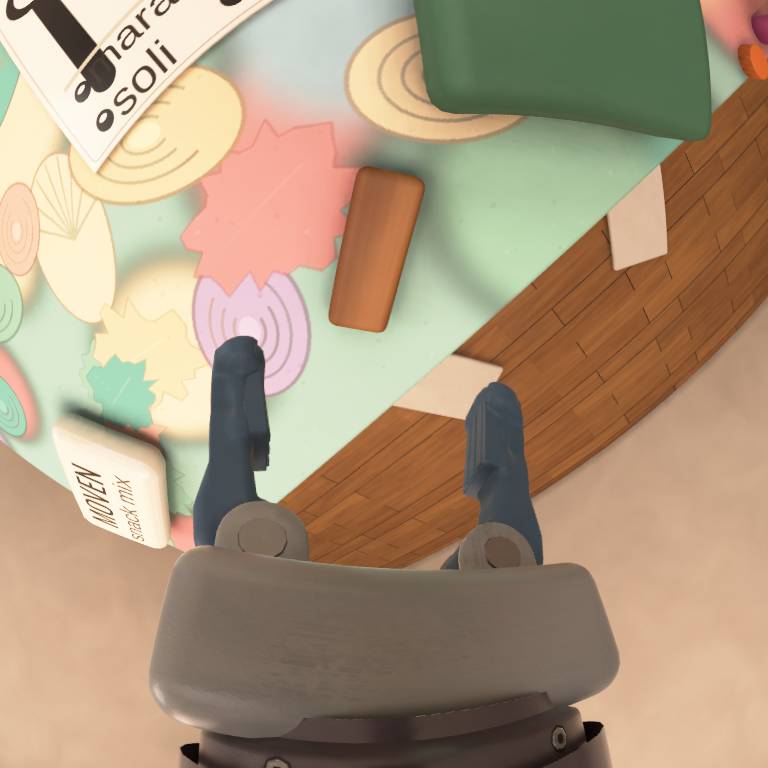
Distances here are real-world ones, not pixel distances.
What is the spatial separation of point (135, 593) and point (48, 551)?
54.0 centimetres

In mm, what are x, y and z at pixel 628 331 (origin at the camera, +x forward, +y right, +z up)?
(1188, 978, 210)

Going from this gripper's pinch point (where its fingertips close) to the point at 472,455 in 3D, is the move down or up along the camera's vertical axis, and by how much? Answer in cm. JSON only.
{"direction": "down", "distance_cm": 2.2}

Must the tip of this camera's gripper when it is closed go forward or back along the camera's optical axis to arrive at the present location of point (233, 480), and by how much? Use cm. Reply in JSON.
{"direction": "back", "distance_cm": 5.3}

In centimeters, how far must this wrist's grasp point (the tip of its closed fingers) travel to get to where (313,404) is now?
25.5

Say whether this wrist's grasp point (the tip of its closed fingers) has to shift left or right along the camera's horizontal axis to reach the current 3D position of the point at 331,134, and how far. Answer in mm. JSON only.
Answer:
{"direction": "left", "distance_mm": 34}

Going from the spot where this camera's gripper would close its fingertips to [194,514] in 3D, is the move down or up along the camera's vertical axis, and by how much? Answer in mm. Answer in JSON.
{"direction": "down", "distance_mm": 26}

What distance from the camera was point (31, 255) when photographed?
0.751ft

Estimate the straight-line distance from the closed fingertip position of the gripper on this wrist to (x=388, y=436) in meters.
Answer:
1.34

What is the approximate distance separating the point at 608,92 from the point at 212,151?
0.28 m

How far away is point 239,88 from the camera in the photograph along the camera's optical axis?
18.5 cm

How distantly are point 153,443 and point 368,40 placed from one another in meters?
0.49

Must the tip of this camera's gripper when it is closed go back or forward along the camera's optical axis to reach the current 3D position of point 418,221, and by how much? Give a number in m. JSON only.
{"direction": "forward", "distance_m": 0.138}

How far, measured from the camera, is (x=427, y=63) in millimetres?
161

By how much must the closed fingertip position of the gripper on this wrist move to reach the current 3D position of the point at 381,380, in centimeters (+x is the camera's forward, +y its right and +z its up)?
(23.0, 0.2, 0.3)

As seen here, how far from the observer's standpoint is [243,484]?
7.0 cm

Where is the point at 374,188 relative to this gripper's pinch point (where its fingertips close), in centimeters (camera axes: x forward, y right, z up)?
(9.7, -0.2, 13.4)

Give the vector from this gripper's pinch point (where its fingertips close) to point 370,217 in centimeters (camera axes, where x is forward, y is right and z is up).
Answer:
(10.9, -0.5, 11.7)

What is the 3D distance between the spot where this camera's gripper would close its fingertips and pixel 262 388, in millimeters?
41

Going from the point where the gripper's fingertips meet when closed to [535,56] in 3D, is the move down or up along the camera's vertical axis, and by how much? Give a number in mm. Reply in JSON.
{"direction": "up", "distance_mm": 181}
